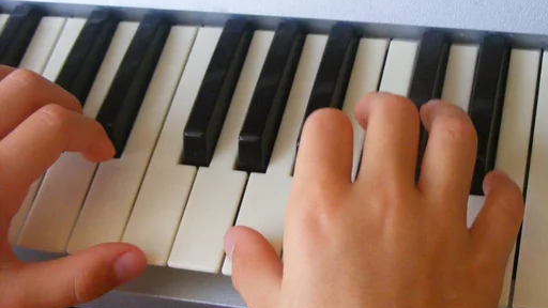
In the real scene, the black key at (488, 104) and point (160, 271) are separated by 17.2 cm, point to point.
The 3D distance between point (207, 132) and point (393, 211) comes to 11.7 cm.
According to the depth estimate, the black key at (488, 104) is 56.2 cm from the camera.
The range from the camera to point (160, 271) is 56.1 cm.
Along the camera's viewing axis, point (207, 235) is 54.6 cm out.
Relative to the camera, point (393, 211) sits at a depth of 49.7 cm.
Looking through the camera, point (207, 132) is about 57.1 cm away.
